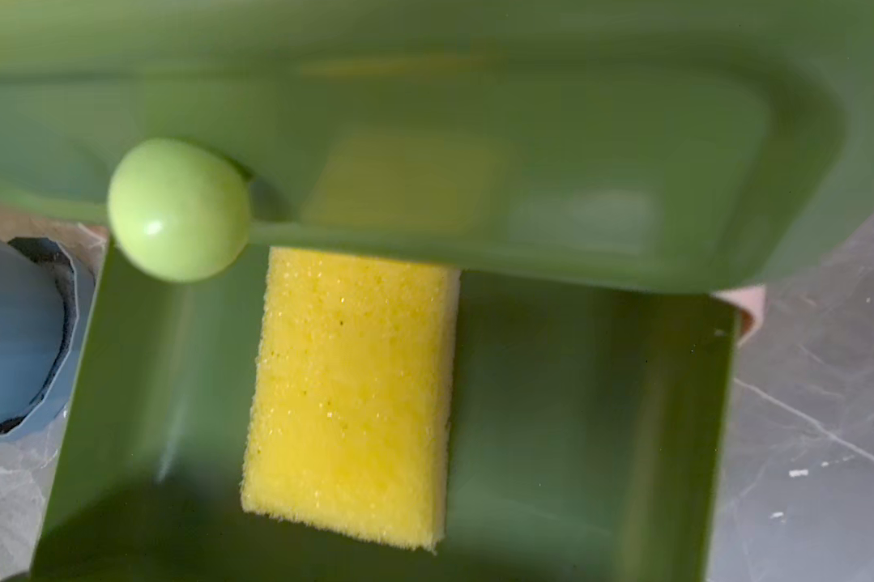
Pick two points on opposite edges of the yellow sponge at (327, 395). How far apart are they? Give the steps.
Real size ≈ 6.6 cm
Opposite edges: (255, 387), (448, 409)
Apparent size = sqrt((448 - 255)^2 + (409 - 387)^2) = 194 px
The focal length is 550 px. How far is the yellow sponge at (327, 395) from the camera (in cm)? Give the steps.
Distance = focal length * real size / apparent size = 550 * 6.6 / 194 = 18.7 cm
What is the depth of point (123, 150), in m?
0.10
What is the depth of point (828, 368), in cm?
21.6
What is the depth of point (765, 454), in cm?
21.6
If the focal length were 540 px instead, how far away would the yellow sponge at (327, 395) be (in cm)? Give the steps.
Distance = focal length * real size / apparent size = 540 * 6.6 / 194 = 18.4 cm
